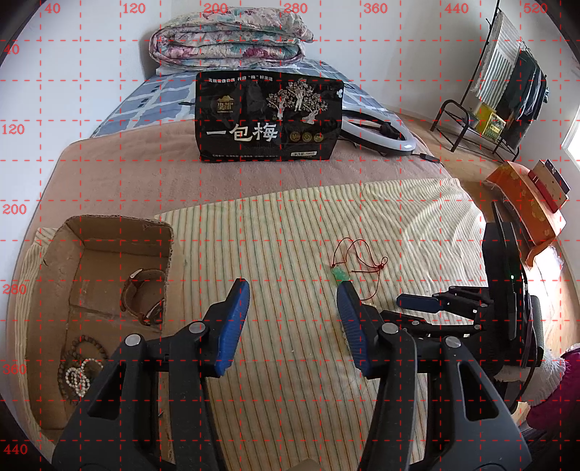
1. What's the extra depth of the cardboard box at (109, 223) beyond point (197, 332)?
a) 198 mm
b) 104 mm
b)
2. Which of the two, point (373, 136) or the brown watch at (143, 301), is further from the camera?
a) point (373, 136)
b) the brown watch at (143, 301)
a)
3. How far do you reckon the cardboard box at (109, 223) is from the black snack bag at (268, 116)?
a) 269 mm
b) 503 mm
a)
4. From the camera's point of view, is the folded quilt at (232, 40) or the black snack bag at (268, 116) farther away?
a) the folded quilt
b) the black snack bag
a)
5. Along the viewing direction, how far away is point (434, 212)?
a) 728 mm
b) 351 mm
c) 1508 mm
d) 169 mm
b)
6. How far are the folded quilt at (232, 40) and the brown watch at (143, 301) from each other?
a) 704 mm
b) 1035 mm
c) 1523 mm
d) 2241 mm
b)
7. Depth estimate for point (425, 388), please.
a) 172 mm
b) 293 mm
a)
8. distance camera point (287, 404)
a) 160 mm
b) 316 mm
a)
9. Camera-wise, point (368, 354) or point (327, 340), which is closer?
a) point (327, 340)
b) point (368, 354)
b)
